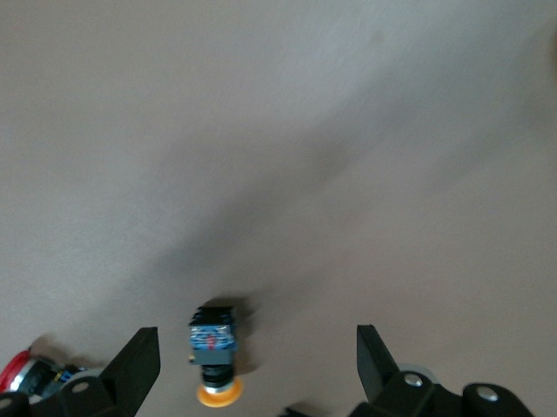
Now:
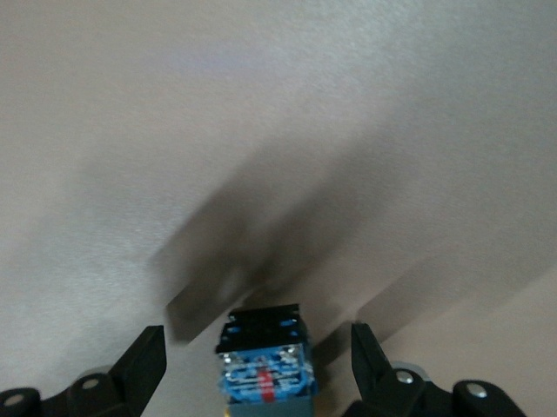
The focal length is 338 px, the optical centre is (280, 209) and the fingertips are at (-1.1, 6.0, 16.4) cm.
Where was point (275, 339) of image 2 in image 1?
[217, 322]
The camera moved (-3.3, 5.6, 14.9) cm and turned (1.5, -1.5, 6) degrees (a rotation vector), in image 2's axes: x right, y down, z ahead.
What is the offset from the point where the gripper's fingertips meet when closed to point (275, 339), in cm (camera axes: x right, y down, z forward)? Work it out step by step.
In image 1: (217, 322)
Lens distortion: small
With the camera's turn undone = (217, 322) rotated by (-1.5, 1.5, -6) degrees = (238, 337)
Disparity in x = 238 − 275 = -37 px
Pixels from centre = 238 − 280 = -42 px
Depth = (focal length × move right − pixels from centre × move ahead) / disparity = (338 × (-3.3) − (-42) × 14.9) / (-37) = (-1115.4 − (-625.8)) / (-37) = -489.6 / (-37) = 13.2 cm
Right of the camera = (x − centre x) × depth / focal length = (275 − 280) × 13.2 / 338 = -0.2 cm
Down from the camera = (y − centre y) × depth / focal length = (339 − 209) × 13.2 / 338 = 5.1 cm
From the fingertips = (right, down, depth) − fingertips = (-0.2, 5.1, 13.2) − (-1.1, 6.0, 16.4) = (0.9, -0.9, -3.2) cm
Between the fingers? maybe
